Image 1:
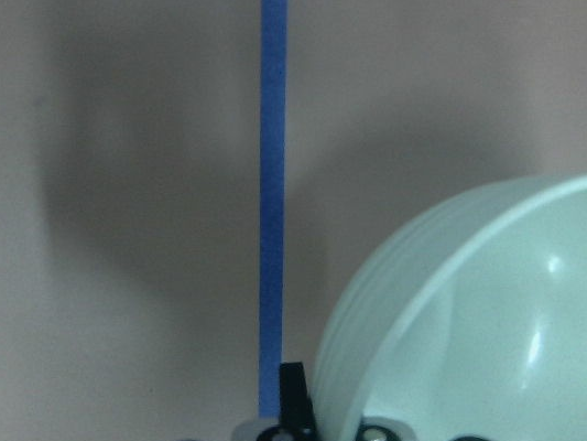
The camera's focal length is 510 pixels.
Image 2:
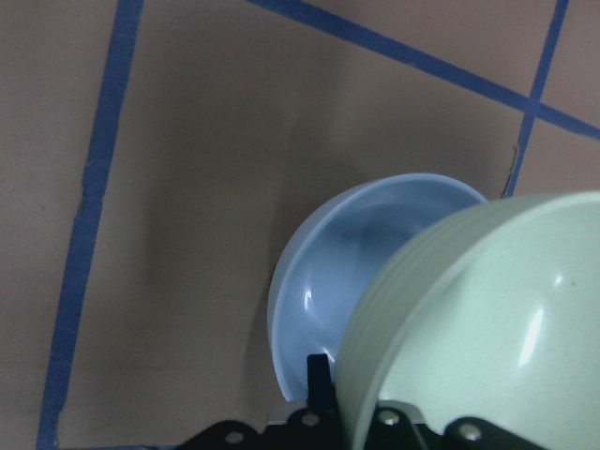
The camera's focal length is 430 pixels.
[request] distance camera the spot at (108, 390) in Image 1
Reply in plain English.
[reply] Looks like 201 millimeters.
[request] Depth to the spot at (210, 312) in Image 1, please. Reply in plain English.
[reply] Around 206 millimeters.
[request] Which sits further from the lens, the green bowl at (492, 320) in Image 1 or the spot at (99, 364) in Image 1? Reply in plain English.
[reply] The spot at (99, 364) in Image 1.
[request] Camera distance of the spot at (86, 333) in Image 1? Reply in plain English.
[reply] The depth is 194 millimeters.
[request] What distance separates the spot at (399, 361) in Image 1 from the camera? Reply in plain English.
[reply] It's 160 millimeters away.
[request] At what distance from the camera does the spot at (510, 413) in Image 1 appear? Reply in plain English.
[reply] It's roughly 174 millimeters from the lens.
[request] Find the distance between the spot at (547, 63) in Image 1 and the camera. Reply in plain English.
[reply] Roughly 225 millimeters from the viewpoint.
